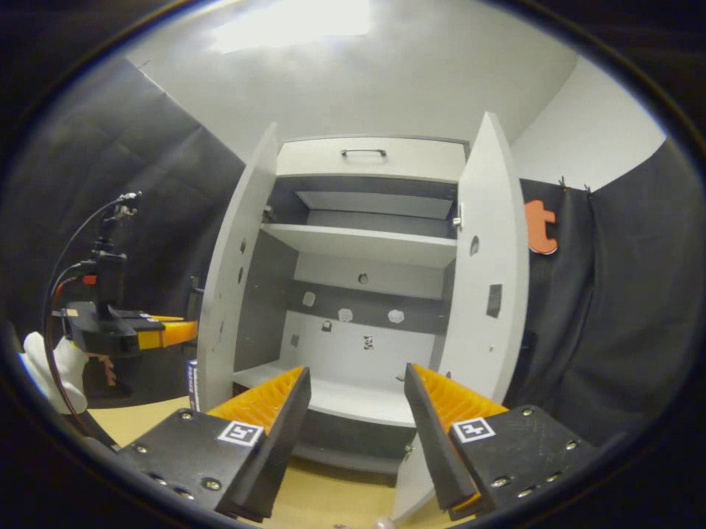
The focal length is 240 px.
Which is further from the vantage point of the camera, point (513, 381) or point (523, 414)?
point (513, 381)

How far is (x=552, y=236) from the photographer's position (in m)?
0.633

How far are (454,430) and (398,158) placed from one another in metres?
0.447

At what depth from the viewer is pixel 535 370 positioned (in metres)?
0.550

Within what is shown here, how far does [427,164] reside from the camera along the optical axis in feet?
1.232

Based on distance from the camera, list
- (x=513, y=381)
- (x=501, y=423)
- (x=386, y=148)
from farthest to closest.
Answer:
1. (x=513, y=381)
2. (x=386, y=148)
3. (x=501, y=423)

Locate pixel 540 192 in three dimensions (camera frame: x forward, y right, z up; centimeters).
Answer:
(68.6, 75.2, 33.5)

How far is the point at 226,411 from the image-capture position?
7.5cm

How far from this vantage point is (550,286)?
60.5 centimetres

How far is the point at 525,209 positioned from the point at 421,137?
629 millimetres

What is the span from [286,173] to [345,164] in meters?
0.125

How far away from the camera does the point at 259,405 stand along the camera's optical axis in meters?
0.087

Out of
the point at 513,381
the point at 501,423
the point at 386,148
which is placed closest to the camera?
the point at 501,423

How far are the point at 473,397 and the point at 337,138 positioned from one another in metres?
0.537

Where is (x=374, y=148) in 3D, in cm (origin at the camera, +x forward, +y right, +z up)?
(41.4, 4.2, 26.0)

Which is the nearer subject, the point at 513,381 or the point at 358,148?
the point at 358,148

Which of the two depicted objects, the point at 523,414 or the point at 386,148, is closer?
the point at 523,414

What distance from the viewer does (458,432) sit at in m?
0.056

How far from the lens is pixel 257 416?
0.252 ft

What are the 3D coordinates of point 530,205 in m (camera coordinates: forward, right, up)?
(0.695, 0.684, 0.266)

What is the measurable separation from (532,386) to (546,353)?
0.474 ft

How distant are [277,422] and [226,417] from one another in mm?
23

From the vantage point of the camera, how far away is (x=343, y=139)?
0.442 m
